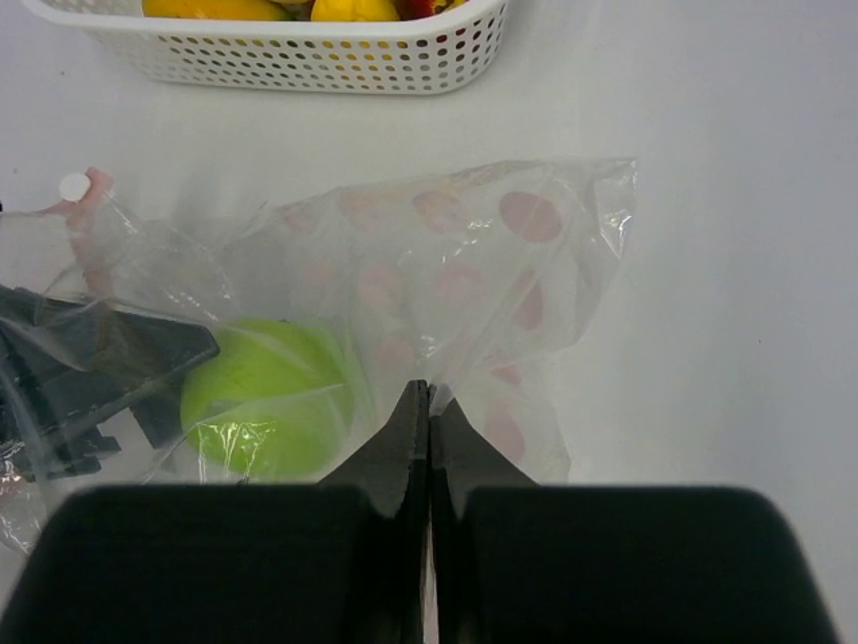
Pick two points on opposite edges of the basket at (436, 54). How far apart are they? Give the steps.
Physical size: about 27.2 cm
Opposite edges: (107, 47), (498, 47)
Size in the image = 498 - 107 = 391 px
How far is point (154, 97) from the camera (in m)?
0.412
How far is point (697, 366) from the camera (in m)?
0.300
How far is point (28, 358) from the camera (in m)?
0.192
